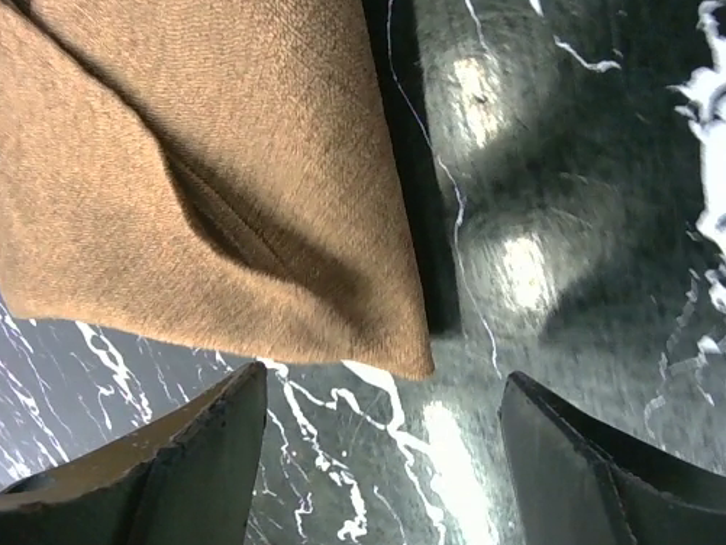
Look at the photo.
What's the distance from my viewpoint to the spot at pixel 19,345? Use centimetres.
About 36.4 cm

Say which is nearer to the lens: the spot at pixel 25,171 or the spot at pixel 183,145.
The spot at pixel 183,145

Am I right that the spot at pixel 264,416 is closer to the camera than the spot at pixel 141,155, or not? Yes or no?
Yes

Camera-to-spot at pixel 426,384 range? Use centimetres.
About 18.6 cm

In this picture, how far from the camera is the spot at pixel 507,386? Use centimetres.
About 13.7 cm

